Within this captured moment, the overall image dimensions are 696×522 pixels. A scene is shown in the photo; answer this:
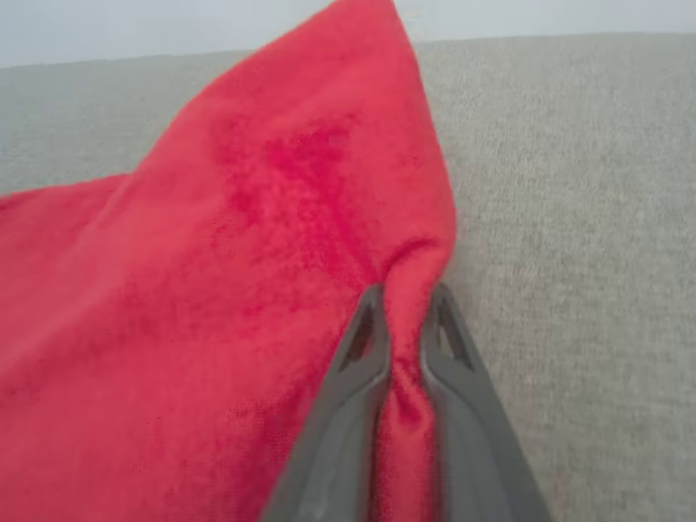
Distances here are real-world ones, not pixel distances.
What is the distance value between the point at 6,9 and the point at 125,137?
0.51 m

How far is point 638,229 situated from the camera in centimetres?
13.9

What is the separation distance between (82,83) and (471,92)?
0.816ft

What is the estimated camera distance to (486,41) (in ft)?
0.92

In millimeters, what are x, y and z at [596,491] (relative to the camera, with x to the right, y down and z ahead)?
(52, 49, 93)

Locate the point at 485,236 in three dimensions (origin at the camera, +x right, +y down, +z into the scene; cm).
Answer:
(4.4, -0.8, 15.1)

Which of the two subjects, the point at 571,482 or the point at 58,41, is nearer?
the point at 571,482

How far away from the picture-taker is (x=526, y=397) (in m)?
0.11

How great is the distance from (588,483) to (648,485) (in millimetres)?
13

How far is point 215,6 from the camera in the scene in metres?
0.52

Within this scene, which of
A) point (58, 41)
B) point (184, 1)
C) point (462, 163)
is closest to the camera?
point (462, 163)

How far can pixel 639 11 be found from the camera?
38.0cm

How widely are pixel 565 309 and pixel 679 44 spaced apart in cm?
20.1

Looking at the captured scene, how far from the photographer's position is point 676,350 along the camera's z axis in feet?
0.36

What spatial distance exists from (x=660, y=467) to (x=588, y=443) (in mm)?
15

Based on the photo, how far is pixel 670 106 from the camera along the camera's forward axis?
184 mm

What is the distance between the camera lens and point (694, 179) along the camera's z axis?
0.489 ft

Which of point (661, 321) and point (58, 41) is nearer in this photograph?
point (661, 321)

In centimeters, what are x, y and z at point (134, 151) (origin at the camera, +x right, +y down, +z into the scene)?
(-9.6, -5.0, 24.0)

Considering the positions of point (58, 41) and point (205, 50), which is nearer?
point (205, 50)

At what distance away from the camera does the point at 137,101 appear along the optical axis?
287mm

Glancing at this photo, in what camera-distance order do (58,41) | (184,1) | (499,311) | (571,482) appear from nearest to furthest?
1. (571,482)
2. (499,311)
3. (184,1)
4. (58,41)
